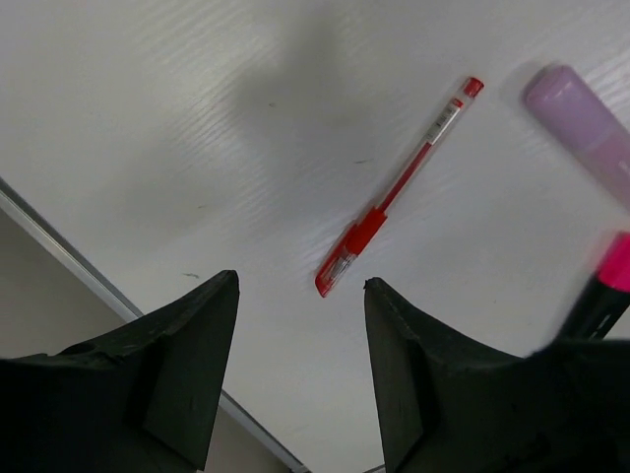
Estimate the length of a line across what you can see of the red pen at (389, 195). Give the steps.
Real size ≈ 14.6 cm
Opposite edges: (316, 287), (481, 82)
Size in pixels = sqrt((481 - 316)^2 + (287 - 82)^2) = 263 px
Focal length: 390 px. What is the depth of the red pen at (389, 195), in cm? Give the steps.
Distance from the camera = focal length * real size / size in pixels = 390 * 14.6 / 263 = 21.7 cm
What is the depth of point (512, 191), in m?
0.22
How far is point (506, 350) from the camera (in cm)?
27.9
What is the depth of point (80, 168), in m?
0.21
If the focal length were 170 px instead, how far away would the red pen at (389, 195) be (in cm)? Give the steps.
Distance from the camera = focal length * real size / size in pixels = 170 * 14.6 / 263 = 9.4 cm
